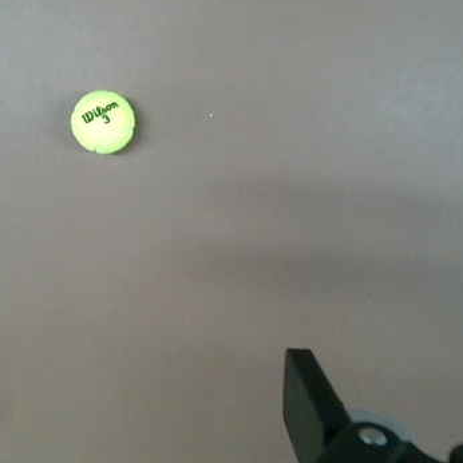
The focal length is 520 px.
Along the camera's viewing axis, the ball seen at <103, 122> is 54cm out.
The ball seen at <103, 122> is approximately 7cm in width.
